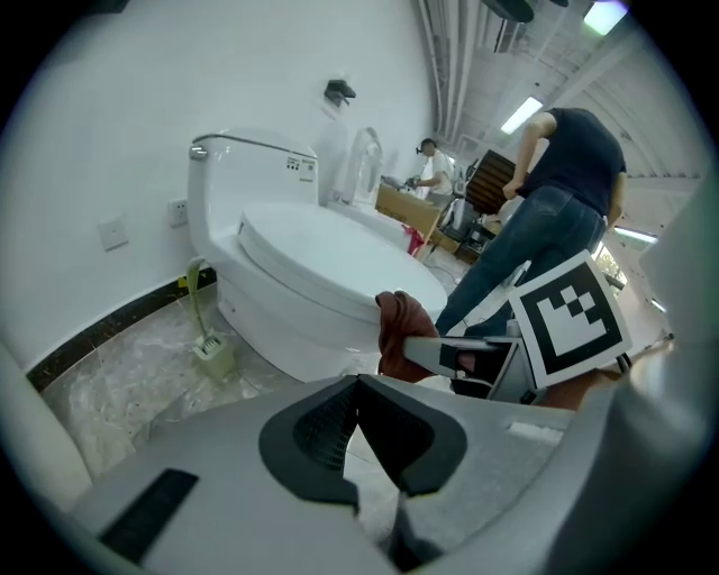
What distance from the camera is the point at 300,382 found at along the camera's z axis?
1.604 ft

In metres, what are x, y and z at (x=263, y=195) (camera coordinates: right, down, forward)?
(-0.260, -0.257, 0.400)

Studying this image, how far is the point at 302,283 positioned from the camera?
22.6 centimetres

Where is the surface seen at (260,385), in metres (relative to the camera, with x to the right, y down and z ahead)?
(-0.297, 0.296, 0.435)

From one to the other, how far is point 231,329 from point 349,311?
0.575 metres

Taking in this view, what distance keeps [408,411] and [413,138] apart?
10.984 feet

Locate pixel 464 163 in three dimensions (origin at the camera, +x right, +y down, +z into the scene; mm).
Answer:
(2922, -3440, 3562)

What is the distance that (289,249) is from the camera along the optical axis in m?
0.226

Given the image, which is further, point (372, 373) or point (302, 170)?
point (372, 373)

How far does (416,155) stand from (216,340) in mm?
3910

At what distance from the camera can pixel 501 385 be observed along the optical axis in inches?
3.07

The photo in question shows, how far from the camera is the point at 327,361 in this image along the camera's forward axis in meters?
0.434

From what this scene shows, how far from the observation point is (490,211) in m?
3.796

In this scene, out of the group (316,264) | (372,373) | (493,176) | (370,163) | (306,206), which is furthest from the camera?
(493,176)

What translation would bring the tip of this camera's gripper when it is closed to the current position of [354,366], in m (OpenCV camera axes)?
(-0.020, 0.242, 0.498)

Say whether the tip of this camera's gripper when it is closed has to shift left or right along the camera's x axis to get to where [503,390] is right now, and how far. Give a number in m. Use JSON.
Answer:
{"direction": "right", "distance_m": 0.083}

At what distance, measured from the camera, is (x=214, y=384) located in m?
0.374

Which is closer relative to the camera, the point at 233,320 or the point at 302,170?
the point at 302,170

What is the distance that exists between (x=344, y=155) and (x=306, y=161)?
83.8cm

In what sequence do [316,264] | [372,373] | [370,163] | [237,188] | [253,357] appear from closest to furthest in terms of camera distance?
1. [316,264]
2. [237,188]
3. [253,357]
4. [372,373]
5. [370,163]

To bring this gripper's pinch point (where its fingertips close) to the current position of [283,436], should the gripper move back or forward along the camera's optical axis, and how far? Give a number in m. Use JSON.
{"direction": "back", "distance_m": 0.065}

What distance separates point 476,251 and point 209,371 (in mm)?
4214

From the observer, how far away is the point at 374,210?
1214mm

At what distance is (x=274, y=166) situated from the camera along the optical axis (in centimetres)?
39.3

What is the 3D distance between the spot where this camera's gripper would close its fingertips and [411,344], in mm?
76

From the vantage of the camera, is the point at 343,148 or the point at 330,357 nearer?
the point at 330,357

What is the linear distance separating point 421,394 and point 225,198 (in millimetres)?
489
